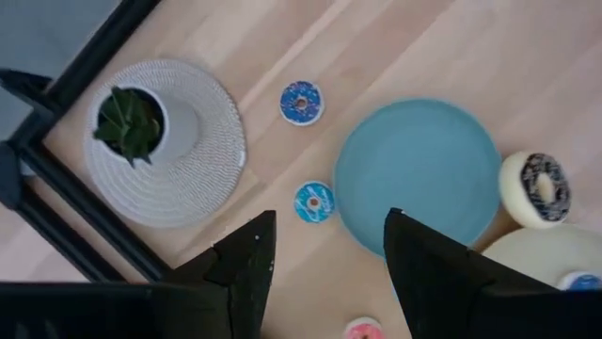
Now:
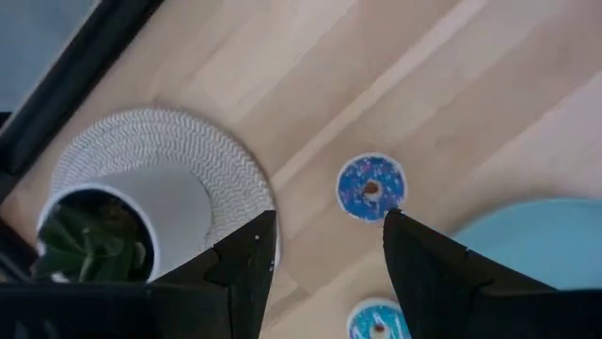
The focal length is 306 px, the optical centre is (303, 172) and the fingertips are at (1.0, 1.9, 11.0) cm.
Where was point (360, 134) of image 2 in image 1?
[292, 71]
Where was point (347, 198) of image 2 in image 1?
[285, 107]
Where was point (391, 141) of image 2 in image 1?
[312, 73]
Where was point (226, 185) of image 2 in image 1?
[209, 109]
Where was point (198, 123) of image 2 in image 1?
[190, 68]
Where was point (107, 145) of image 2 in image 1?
[128, 84]
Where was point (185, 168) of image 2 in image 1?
[182, 97]
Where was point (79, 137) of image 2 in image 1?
[109, 80]
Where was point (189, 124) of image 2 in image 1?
[184, 69]
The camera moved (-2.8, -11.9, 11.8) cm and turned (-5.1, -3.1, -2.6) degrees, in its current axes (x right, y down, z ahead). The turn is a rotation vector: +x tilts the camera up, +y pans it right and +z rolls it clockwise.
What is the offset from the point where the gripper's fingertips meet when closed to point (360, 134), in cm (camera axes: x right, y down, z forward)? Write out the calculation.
In image 1: (292, 71)
Lens distortion: small
Corrected for the turn = (292, 71) rotated by (5.1, 3.1, 2.6) degrees = (314, 40)
Parallax in y = 40 - 134 = -94 px
Pixels from centre = 40 - 172 = -132 px
Depth = (focal length × move down - pixels from centre × move ahead) / parallax = (306 × (-11.9) - (-132) × 11.8) / (-94) = (-3641.4 - (-1557.6)) / (-94) = -2083.8 / (-94) = 22.2 cm
Right of the camera = (x - centre x) × depth / focal length = (360 - 303) × 22.2 / 306 = 4.1 cm
Down from the camera = (y - centre y) × depth / focal length = (134 - 172) × 22.2 / 306 = -2.8 cm
From the fingertips = (right, down, depth) - fingertips = (4.1, -2.8, 22.2) - (1.0, 1.9, 11.0) = (3.1, -4.7, 11.2) cm
Between the fingers? no
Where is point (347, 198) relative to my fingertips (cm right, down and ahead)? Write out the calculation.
In image 1: (285, 107)
Lens distortion: small
Corrected for the turn = (285, 107) rotated by (5.1, 3.1, 2.6) degrees = (305, 78)
Parallax in y = 78 - 198 = -120 px
Pixels from centre = 78 - 172 = -94 px
Depth = (focal length × move down - pixels from centre × move ahead) / parallax = (306 × (-11.9) - (-94) × 11.8) / (-120) = (-3641.4 - (-1109.2)) / (-120) = -2532.2 / (-120) = 21.1 cm
Right of the camera = (x - centre x) × depth / focal length = (347 - 303) × 21.1 / 306 = 3.0 cm
Down from the camera = (y - centre y) × depth / focal length = (198 - 172) × 21.1 / 306 = 1.8 cm
From the fingertips = (right, down, depth) - fingertips = (3.0, 1.8, 21.1) - (1.0, 1.9, 11.0) = (2.0, -0.1, 10.1) cm
Between the fingers? no
